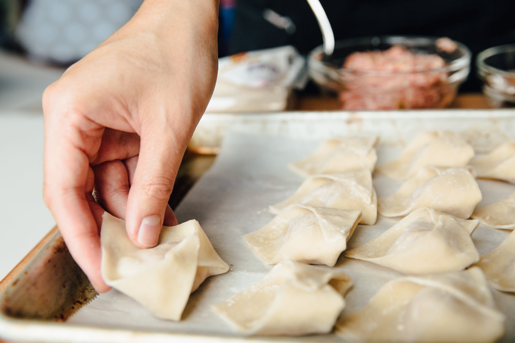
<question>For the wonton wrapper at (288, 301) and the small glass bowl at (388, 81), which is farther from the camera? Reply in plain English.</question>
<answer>That would be the small glass bowl.</answer>
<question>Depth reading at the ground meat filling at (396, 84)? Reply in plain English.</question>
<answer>That's 46.6 centimetres.</answer>
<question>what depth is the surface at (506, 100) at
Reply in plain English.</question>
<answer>The surface at (506, 100) sits about 46.5 centimetres away.</answer>
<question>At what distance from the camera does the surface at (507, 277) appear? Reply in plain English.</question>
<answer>Roughly 29.2 centimetres.</answer>
